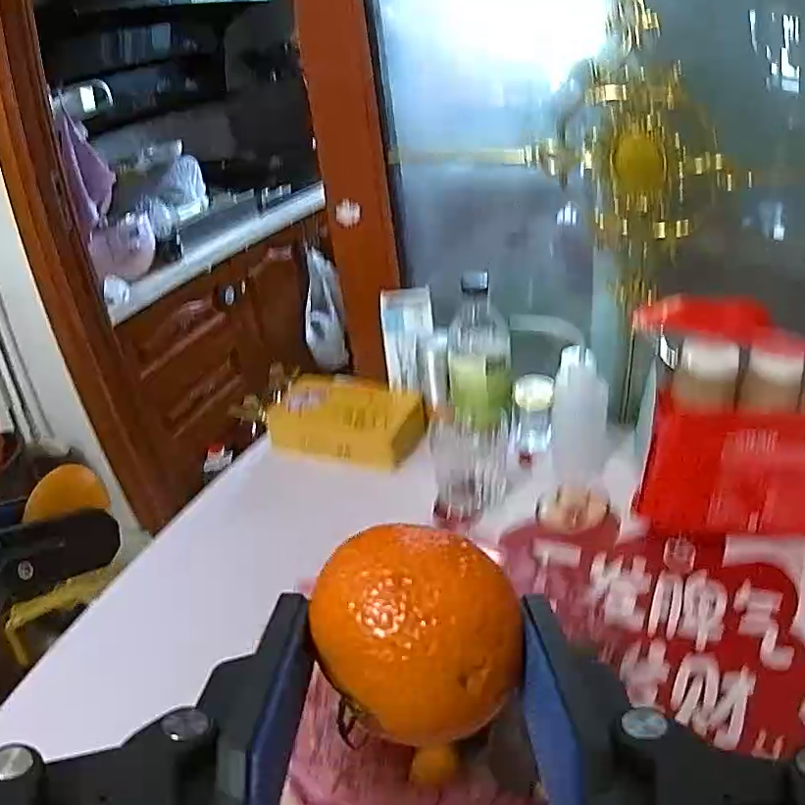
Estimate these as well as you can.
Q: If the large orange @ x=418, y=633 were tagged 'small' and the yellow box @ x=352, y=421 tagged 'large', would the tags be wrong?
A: No.
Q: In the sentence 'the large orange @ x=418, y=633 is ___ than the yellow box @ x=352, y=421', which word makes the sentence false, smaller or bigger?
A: Bigger.
